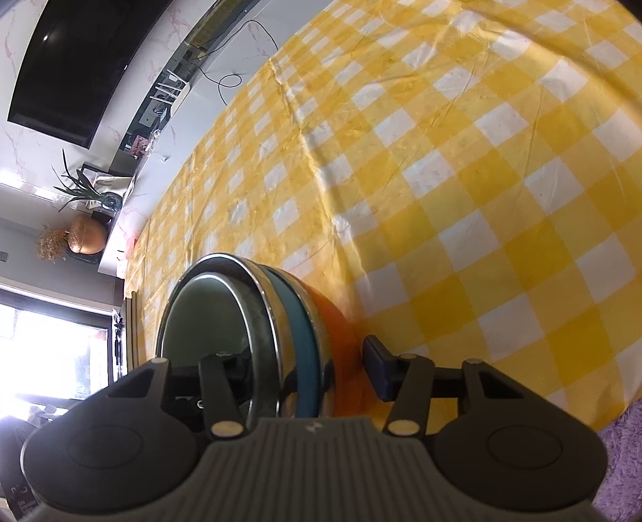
Q: Depth check: which is nearer the camera, the spot at pixel column 115, row 110 or the spot at pixel column 448, row 258?
A: The spot at pixel column 448, row 258
Q: Which sits further from the lens, the spot at pixel column 516, row 373 or the spot at pixel column 417, row 398?
A: The spot at pixel column 516, row 373
Q: Work out how far the spot at pixel column 302, row 414 is from the spot at pixel column 516, row 373.
A: 11.0 centimetres
Q: please estimate depth for the spot at pixel column 189, row 80
A: 131.8 centimetres
Q: Estimate the true distance between the spot at pixel column 115, row 110 and the spot at pixel column 417, row 398.
A: 205.9 centimetres
Q: What distance is the spot at pixel column 302, row 414 from the camera at?
A: 10.9 centimetres
